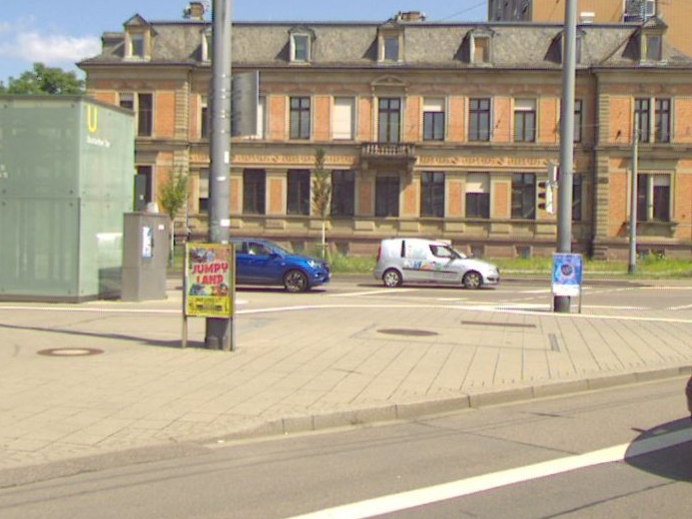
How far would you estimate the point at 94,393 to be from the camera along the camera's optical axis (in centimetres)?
896

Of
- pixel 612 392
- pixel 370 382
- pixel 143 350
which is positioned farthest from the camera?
pixel 143 350

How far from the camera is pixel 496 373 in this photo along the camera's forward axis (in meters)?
10.8

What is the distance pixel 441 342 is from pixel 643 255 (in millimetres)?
45092

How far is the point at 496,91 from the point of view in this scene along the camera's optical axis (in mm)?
56760

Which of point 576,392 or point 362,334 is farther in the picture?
point 362,334

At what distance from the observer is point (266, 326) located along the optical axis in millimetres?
14847

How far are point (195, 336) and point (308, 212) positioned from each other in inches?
1754

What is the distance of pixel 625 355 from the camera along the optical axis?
12750mm

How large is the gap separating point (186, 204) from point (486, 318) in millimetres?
41297

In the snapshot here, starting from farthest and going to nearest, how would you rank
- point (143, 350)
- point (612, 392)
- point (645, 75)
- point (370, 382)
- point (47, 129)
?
point (645, 75) > point (47, 129) > point (143, 350) > point (612, 392) > point (370, 382)

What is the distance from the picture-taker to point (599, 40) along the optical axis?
5823 centimetres

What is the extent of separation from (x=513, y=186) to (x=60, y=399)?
185 ft

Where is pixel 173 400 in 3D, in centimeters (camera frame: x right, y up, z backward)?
(-151, -118, -861)

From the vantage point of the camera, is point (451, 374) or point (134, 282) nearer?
point (451, 374)

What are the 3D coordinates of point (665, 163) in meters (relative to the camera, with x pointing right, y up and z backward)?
(17.71, 5.18, -55.67)

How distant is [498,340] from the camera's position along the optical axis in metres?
13.9

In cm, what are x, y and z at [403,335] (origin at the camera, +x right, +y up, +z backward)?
(81, -103, -1407)

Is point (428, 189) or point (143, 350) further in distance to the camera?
point (428, 189)

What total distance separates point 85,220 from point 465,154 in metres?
39.1

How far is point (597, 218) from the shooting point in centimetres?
5609

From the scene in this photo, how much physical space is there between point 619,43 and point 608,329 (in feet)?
148

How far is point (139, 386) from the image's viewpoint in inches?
369
